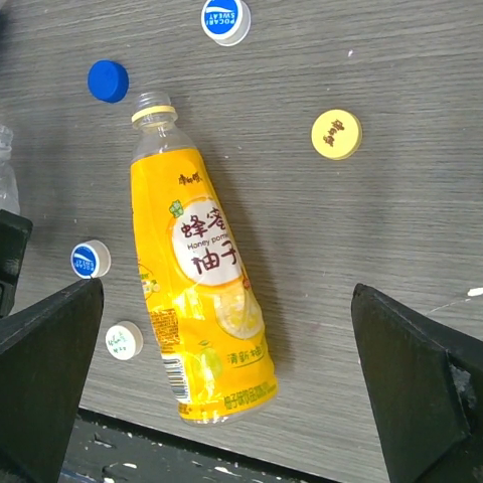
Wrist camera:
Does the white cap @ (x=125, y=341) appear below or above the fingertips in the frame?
In the frame, the white cap @ (x=125, y=341) is below the fingertips.
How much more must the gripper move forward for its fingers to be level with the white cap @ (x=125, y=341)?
The white cap @ (x=125, y=341): 3.1 in.
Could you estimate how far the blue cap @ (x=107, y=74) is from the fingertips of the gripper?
My estimate: 9.5 in.
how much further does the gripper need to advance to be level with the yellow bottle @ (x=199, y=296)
Approx. 2.5 in.
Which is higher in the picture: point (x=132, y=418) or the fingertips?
In the picture, the fingertips appear higher than point (x=132, y=418).
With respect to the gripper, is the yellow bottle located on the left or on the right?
Left, no doubt.
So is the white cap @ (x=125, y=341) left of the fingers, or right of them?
I'd say left.
